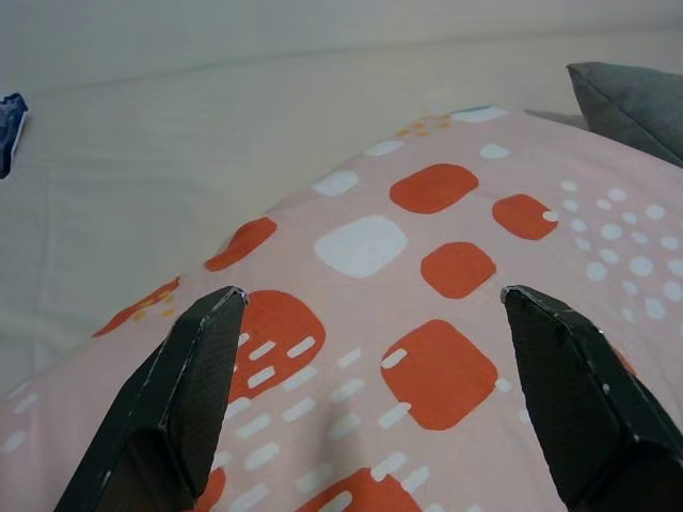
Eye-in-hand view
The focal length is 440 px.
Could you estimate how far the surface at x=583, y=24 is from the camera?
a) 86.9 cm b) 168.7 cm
a)
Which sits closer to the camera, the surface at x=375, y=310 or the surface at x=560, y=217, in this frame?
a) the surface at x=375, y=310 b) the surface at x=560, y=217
a)
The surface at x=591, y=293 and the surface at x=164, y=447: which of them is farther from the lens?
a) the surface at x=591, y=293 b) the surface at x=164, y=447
a)
